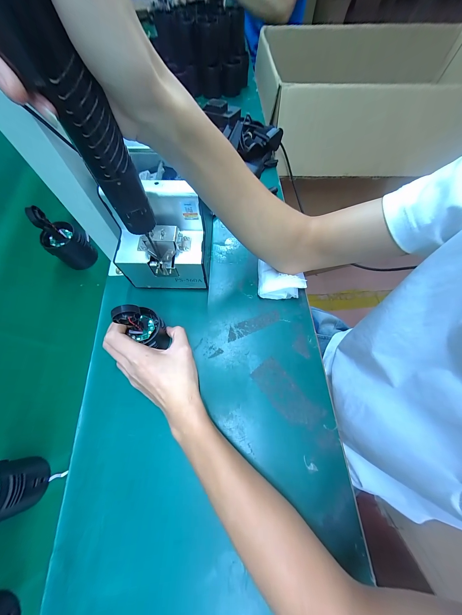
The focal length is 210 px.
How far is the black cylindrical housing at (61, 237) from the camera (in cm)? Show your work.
Endpoints: (25, 211), (96, 261)
Real size ≈ 14.3 cm
Size in the image = sqrt((96 - 25)^2 + (261 - 211)^2) = 87 px
Distance from the camera = focal length * real size / size in the image = 210 * 14.3 / 87 = 34.5 cm
